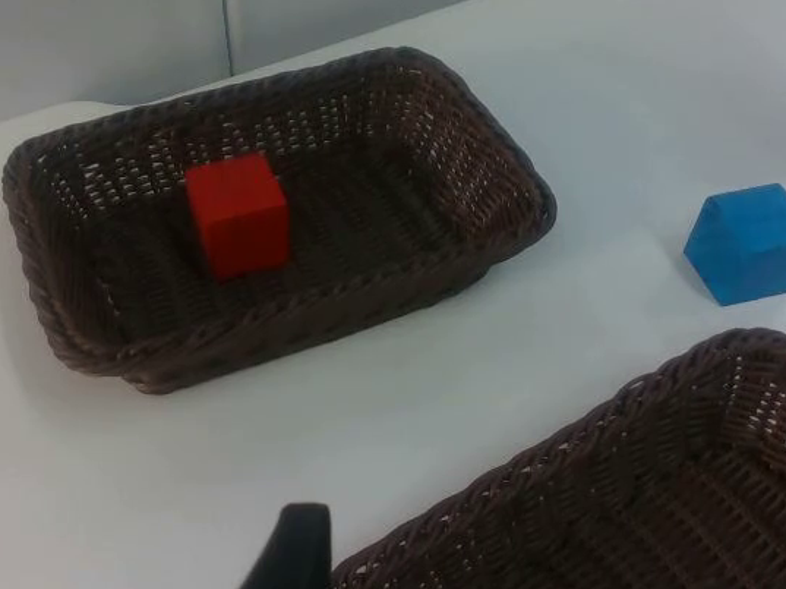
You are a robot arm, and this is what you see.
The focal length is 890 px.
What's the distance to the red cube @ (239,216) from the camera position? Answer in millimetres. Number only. 507
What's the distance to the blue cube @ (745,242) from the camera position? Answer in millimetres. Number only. 524
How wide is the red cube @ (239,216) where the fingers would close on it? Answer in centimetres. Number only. 5.2
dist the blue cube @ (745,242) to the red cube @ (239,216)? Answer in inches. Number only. 11.5
